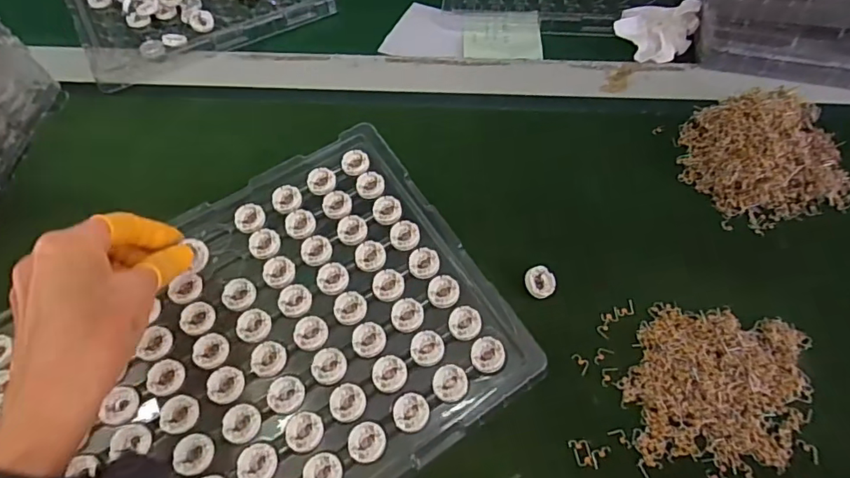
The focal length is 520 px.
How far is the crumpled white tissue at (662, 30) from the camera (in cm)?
53.2
